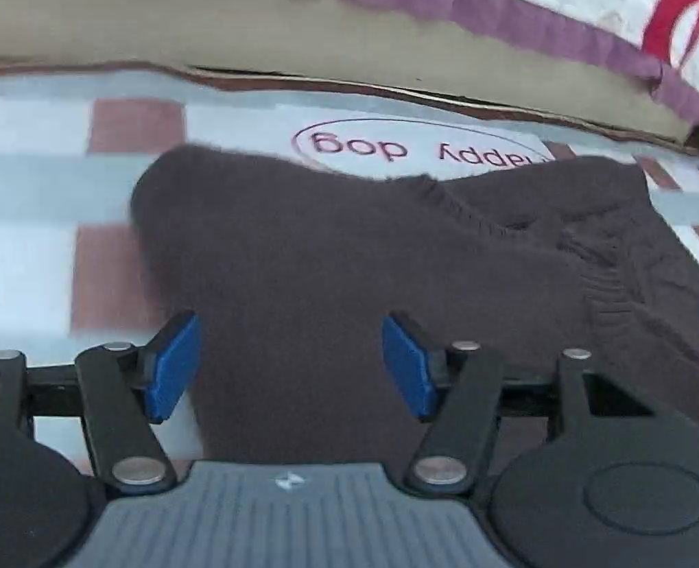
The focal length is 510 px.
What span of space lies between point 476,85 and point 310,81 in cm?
19.0

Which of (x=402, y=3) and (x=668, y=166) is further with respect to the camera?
(x=668, y=166)

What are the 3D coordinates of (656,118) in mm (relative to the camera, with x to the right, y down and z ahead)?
(480, -229, 651)

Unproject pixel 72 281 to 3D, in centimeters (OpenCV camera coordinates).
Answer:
(-13.3, 0.2, 22.3)

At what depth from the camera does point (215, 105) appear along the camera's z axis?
35.1cm

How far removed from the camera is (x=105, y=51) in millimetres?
353

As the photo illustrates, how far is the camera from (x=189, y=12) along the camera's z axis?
0.355m

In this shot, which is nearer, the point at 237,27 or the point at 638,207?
the point at 237,27

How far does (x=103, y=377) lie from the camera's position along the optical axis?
86 mm

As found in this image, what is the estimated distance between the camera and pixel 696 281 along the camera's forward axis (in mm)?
411

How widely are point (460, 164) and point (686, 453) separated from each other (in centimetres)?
36.6

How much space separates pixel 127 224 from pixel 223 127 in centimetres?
11.7

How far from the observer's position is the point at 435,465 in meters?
0.067

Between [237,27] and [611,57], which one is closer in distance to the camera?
[237,27]

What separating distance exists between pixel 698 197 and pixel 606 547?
0.728m

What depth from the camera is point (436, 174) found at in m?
0.381

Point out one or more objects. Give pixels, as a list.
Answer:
- dark brown knitted sweater (348, 259)

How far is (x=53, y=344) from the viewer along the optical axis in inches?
7.87
